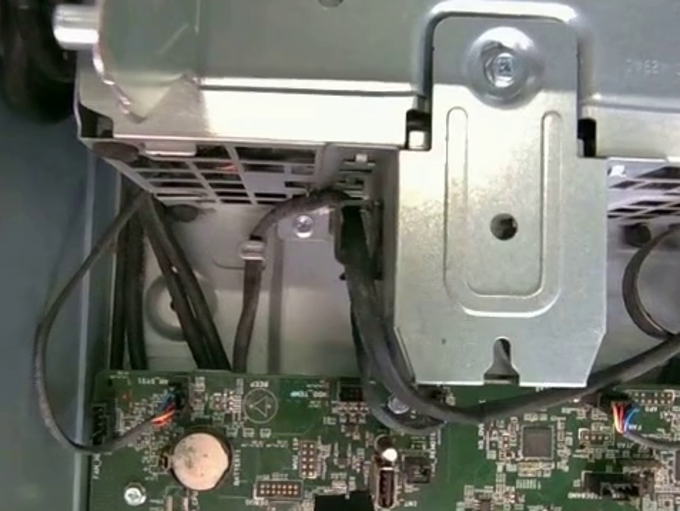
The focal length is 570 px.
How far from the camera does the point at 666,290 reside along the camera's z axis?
232mm

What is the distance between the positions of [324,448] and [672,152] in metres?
0.142

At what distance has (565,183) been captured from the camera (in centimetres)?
13.1

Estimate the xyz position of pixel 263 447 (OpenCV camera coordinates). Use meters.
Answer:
(-0.028, 0.069, 0.200)

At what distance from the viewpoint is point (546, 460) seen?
20.8cm

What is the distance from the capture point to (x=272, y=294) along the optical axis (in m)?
0.220

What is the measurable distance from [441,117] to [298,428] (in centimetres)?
12.3

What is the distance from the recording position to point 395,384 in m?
0.145

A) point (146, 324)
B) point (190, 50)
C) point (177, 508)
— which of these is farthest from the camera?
point (146, 324)

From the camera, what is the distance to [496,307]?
12.8 centimetres

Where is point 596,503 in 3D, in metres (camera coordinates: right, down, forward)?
(0.095, 0.091, 0.208)

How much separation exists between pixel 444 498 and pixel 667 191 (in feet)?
0.415

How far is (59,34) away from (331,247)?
0.517ft

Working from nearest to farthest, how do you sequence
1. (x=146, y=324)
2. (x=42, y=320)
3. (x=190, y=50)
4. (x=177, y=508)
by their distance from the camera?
1. (x=190, y=50)
2. (x=42, y=320)
3. (x=177, y=508)
4. (x=146, y=324)

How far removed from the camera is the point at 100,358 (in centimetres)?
20.4

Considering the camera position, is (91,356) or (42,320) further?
(91,356)

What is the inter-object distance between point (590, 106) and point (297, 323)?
128 millimetres

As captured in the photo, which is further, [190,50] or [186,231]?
[186,231]

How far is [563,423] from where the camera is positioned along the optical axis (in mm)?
210

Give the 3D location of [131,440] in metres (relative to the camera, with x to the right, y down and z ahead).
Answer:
(-0.070, 0.062, 0.183)

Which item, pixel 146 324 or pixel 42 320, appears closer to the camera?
pixel 42 320

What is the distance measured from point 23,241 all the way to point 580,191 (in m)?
0.143

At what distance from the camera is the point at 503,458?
0.207 meters
